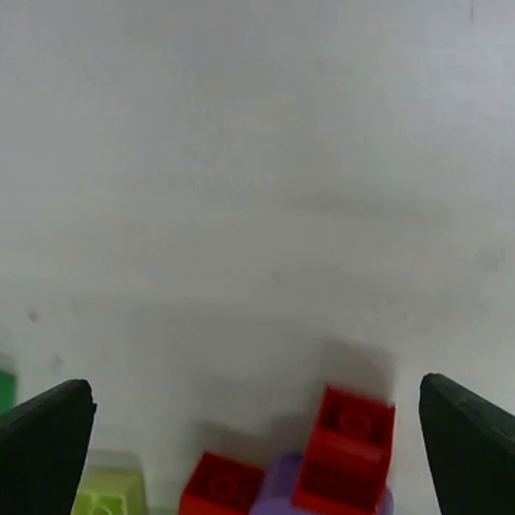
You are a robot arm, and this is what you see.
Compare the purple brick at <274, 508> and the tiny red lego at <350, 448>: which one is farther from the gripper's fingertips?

the purple brick

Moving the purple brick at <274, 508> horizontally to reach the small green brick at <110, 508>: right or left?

left

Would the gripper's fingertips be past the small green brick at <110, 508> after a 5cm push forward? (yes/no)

yes

